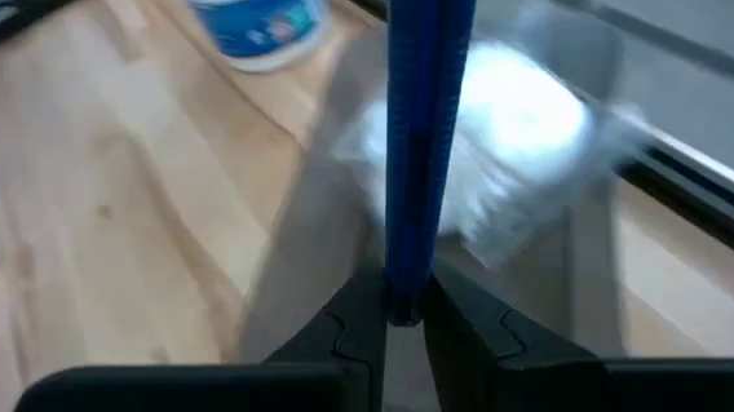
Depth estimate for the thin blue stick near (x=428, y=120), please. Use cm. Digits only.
6.3
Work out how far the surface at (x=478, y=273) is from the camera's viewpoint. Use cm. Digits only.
23.2
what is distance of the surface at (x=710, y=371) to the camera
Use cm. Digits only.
3.4
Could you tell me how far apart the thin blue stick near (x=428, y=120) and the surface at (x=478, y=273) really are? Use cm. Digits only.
18.4
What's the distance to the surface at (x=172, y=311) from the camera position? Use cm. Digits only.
26.7
